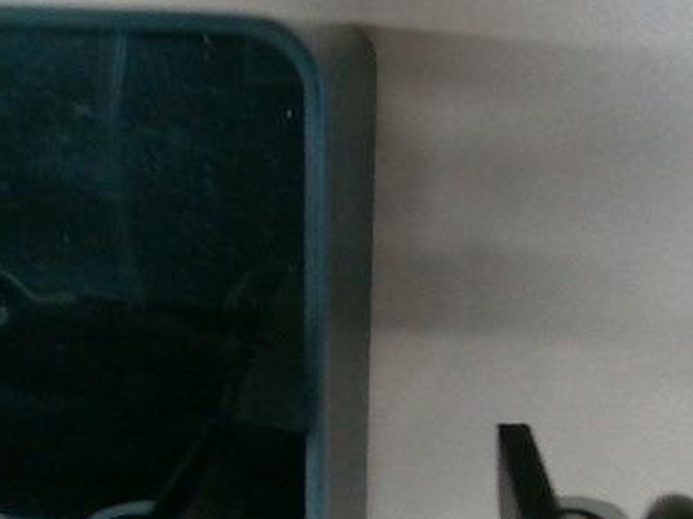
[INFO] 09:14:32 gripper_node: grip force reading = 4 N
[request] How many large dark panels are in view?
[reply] One
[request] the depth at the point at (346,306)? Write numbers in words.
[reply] eighteen centimetres
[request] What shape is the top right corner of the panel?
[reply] Rounded
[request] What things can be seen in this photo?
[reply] A dark, shiny panel with a grey-blue rim, a pale surface with soft shadows, and some dark parts at the bottom right that are probably the gripper's.
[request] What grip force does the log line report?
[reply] The log line reports a grip force of 4 N.
